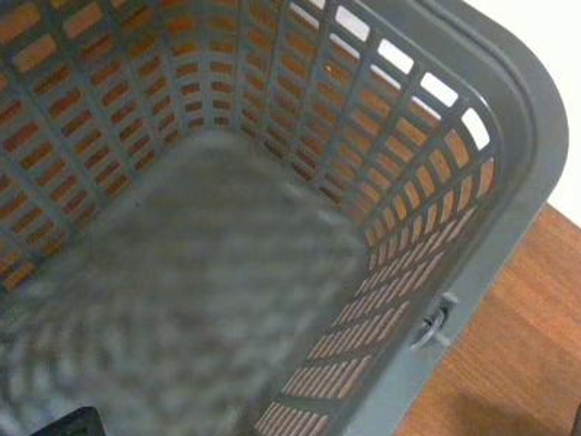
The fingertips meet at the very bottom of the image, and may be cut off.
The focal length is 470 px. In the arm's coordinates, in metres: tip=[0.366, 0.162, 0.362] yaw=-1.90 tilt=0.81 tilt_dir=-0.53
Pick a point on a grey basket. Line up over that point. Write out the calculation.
Grey basket: at (54, 101)
Going straight down, the gripper lands at: (265, 427)
Gap right in the picture ≈ -0.158 m
Gap up in the picture ≈ 0.207 m
Picture right, in the arm's axes = (cos(yaw), sin(yaw)) = (cos(-1.90), sin(-1.90)) = (-0.323, -0.946)
Picture up, in the arm's axes = (-sin(yaw), cos(yaw)) = (0.946, -0.323)
Move = gap right × picture right + gap up × picture up = -0.158 × (-0.323, -0.946) + 0.207 × (0.946, -0.323) = (0.247, 0.083) m
Target = tip + move = (0.366, 0.162) + (0.247, 0.083) = (0.613, 0.245) m
Length of the move = √(0.247² + 0.083²) = 0.261 m
Lined up before the move (within 0.02 m)? 0.261 ≥ 0.02, so no
